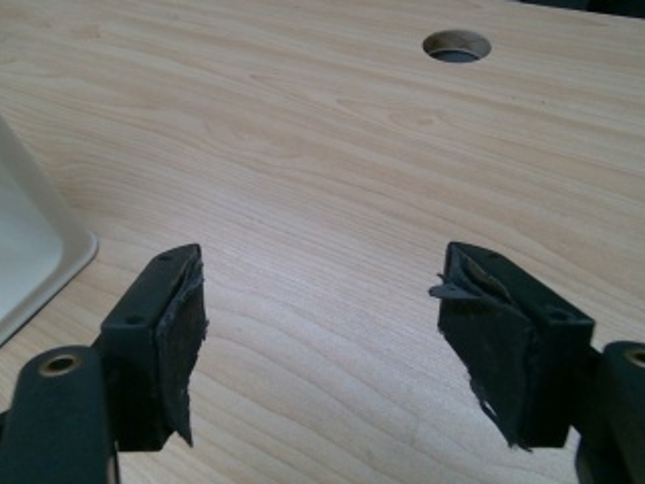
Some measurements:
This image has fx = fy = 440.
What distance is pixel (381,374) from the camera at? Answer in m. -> It's about 0.182 m away.
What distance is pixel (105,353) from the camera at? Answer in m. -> 0.066 m from the camera.
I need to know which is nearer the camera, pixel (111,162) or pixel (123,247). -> Pixel (123,247) is nearer the lens.
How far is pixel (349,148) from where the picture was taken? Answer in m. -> The depth is 0.268 m.
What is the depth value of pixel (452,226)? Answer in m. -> It's about 0.228 m away.
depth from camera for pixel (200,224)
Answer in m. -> Close to 0.234 m.
